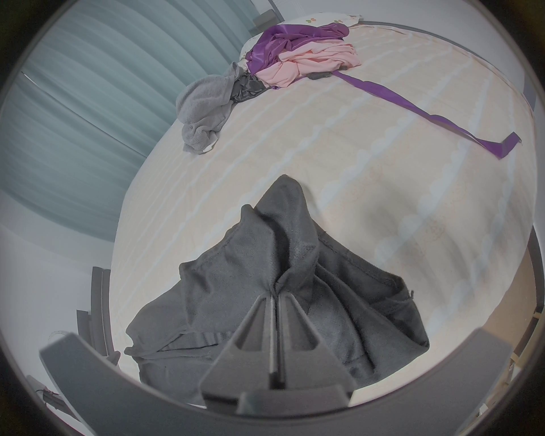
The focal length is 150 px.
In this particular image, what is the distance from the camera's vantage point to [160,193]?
1.257 feet

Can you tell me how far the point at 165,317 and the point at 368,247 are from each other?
11.50 inches

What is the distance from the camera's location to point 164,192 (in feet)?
1.206

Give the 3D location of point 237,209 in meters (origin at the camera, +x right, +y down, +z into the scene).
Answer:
(-0.047, -0.012, 0.196)

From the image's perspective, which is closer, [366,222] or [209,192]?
[366,222]

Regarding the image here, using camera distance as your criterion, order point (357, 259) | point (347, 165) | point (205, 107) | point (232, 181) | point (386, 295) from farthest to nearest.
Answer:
point (205, 107)
point (232, 181)
point (347, 165)
point (357, 259)
point (386, 295)

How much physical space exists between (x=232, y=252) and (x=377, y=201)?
15.4cm

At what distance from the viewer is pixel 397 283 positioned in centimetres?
8.4

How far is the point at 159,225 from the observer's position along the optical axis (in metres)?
0.314

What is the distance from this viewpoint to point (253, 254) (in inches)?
5.41

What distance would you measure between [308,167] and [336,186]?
4.2 centimetres

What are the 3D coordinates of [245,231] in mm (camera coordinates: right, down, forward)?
(-27, 13, 148)

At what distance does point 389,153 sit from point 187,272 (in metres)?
0.270

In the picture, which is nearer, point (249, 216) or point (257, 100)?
point (249, 216)

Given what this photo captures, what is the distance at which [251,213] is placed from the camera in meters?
0.148

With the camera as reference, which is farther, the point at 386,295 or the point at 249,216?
the point at 249,216

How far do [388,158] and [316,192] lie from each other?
8.7 centimetres

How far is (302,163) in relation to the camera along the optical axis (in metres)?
0.171

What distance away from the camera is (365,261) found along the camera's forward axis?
10.7 cm

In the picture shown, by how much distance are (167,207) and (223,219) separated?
229 mm

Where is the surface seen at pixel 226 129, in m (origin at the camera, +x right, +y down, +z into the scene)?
(-0.109, -0.212, 0.309)

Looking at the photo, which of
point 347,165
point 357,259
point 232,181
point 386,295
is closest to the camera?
point 386,295

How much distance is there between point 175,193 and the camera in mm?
317
